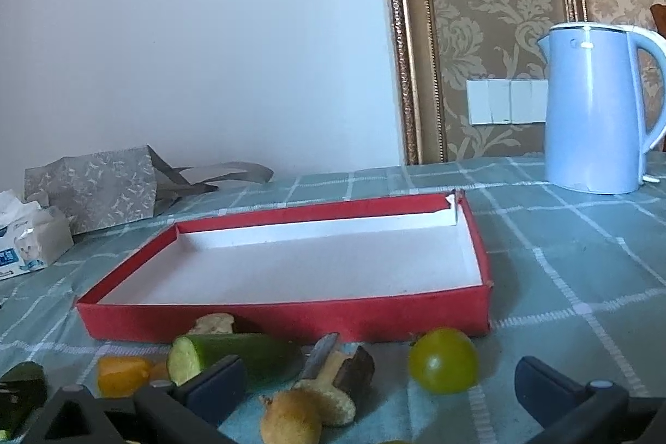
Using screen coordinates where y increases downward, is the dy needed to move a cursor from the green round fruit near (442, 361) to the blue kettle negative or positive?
negative
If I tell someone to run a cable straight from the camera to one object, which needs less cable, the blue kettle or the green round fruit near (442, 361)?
the green round fruit
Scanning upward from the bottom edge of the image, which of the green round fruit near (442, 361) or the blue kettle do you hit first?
the green round fruit
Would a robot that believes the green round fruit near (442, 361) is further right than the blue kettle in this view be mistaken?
yes
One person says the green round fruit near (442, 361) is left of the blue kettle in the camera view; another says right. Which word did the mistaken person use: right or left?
right
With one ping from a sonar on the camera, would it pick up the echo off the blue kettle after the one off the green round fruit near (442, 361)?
yes
